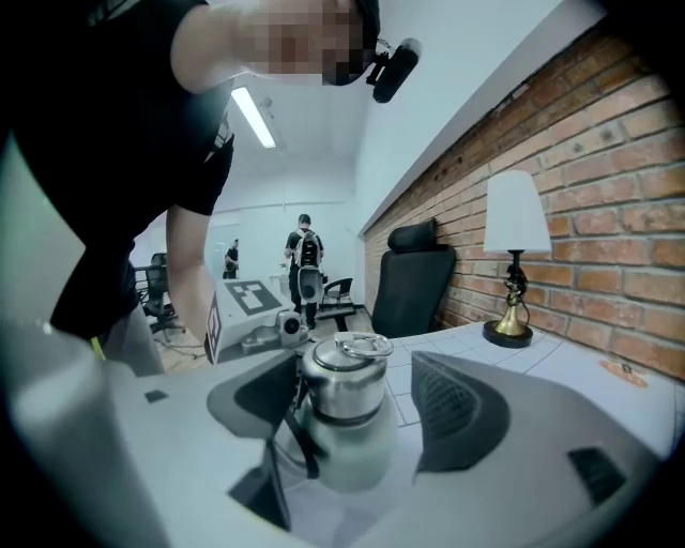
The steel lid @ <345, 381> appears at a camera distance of 8cm.
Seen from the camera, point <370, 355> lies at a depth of 9cm.
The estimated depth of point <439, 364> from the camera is 7cm.
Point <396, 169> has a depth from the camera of 92cm.
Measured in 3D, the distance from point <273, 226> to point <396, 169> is 270cm.
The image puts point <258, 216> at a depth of 291cm.
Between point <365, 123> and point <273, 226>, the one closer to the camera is point <365, 123>.
